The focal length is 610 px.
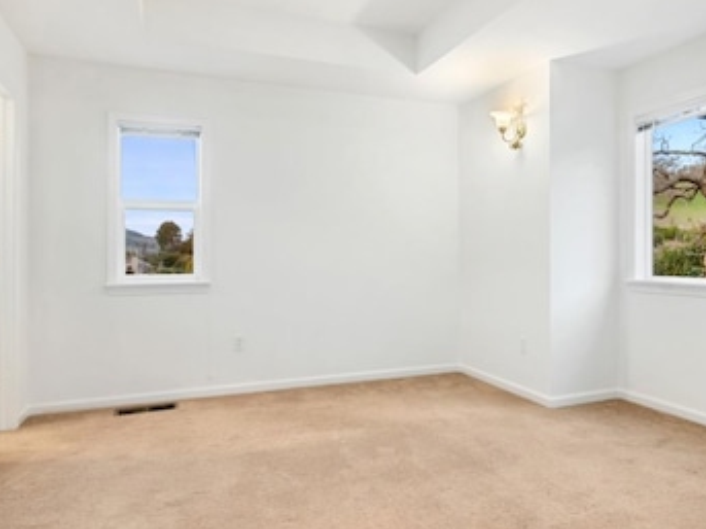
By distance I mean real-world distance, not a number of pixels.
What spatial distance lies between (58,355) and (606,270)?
3946 mm

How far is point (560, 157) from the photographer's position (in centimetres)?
417

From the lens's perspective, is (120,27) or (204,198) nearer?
(120,27)

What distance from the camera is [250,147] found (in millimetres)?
4968

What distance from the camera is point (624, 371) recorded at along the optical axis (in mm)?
4285

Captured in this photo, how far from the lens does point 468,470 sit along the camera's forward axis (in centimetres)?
306

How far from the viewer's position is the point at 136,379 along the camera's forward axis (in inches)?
187

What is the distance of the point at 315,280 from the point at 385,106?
5.35 ft

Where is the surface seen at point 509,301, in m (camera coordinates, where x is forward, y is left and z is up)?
(4.69, -1.25, -0.29)

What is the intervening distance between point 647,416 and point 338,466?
211 cm

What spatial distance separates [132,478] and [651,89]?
3977 millimetres

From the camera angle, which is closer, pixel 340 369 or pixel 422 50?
pixel 422 50

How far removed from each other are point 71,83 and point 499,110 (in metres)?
3.14

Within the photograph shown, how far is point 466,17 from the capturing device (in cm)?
370

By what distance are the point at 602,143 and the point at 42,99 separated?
3969 millimetres

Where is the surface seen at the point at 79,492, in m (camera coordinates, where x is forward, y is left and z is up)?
(3.04, 1.24, -1.05)

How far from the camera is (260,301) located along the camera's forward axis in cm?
500

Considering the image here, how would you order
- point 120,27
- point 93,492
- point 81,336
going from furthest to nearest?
point 81,336
point 120,27
point 93,492

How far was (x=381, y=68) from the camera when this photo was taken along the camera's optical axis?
14.7 ft

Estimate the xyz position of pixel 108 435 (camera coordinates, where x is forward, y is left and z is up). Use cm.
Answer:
(396, 145, -103)

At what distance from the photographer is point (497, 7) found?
3.33 m

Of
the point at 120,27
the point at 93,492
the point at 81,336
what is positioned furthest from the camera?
the point at 81,336

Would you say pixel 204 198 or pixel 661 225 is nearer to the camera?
pixel 661 225
